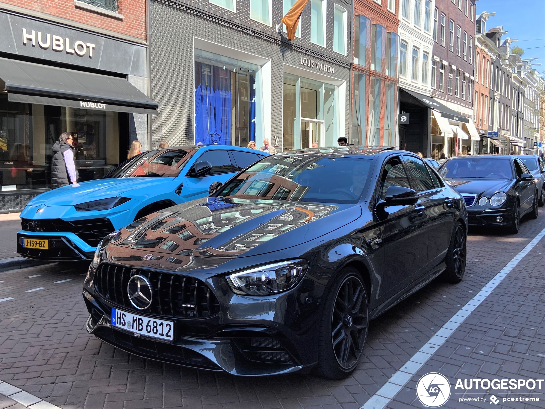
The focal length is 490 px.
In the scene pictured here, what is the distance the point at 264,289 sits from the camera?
2.82m

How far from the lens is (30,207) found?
245 inches

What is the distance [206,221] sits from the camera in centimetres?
356

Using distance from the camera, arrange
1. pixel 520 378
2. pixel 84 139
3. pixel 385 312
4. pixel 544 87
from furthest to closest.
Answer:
pixel 544 87 > pixel 84 139 > pixel 385 312 > pixel 520 378

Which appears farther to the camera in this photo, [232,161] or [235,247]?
[232,161]

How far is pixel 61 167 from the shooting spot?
1002cm

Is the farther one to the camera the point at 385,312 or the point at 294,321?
the point at 385,312

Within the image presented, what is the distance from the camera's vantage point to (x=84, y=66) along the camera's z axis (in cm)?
1237

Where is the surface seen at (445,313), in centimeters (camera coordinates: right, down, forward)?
(168, 106, 477)

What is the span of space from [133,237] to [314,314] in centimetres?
142

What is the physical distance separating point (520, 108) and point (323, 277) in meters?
81.0

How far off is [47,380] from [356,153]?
3122mm

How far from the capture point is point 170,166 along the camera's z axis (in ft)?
23.7

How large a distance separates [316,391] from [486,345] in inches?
64.8

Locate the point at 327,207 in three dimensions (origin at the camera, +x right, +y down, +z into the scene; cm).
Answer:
(42, 2, 376)

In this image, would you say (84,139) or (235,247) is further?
(84,139)

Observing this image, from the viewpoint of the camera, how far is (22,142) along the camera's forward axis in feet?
39.1

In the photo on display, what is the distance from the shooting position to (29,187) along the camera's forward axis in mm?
12094

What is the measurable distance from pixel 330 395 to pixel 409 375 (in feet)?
2.19

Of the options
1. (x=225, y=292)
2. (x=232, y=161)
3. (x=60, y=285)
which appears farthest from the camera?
(x=232, y=161)

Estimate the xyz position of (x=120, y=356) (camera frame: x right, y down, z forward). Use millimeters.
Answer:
(-1127, 1123, 3635)

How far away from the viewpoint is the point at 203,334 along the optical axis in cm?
282

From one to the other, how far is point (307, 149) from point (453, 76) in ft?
129
